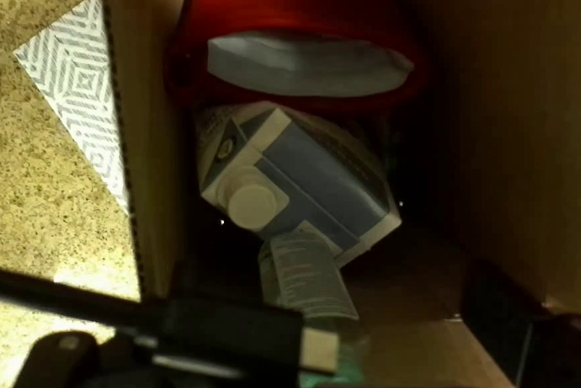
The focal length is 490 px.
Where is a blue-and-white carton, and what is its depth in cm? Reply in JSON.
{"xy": [302, 175], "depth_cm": 24.0}
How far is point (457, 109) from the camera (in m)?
0.303
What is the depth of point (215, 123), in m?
0.284
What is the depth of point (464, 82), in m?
0.289
